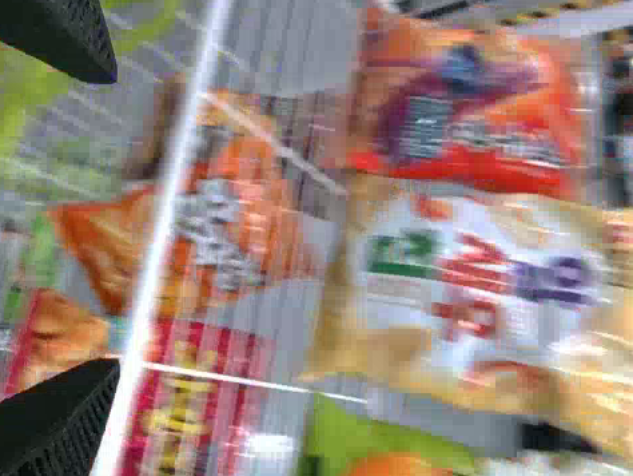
Prompt: Can you measure point [204, 344] to point [398, 310]?
1: 11 centimeters
2: 24 centimeters
3: 5 centimeters
4: 52 centimeters
Response: 2: 24 centimeters

Prompt: Camera-to-point [398, 310] range?
1: 70 centimeters
2: 37 centimeters
Response: 2: 37 centimeters

Prompt: Please compute the straight-line distance between point [462, 59] and point [311, 226].
1: 98 centimeters
2: 48 centimeters
3: 23 centimeters
4: 200 centimeters
Response: 3: 23 centimeters

Prompt: Find the depth of point [311, 226].
1: 57 centimeters
2: 38 centimeters
3: 25 centimeters
4: 86 centimeters
Response: 1: 57 centimeters

Prompt: depth from camera for point [204, 344]
1: 140 centimeters
2: 54 centimeters
3: 86 centimeters
4: 33 centimeters
Response: 2: 54 centimeters

Prompt: Guess how far point [235, 165] is from the lens.
1: 112 centimeters
2: 52 centimeters
3: 163 centimeters
4: 77 centimeters
Response: 2: 52 centimeters

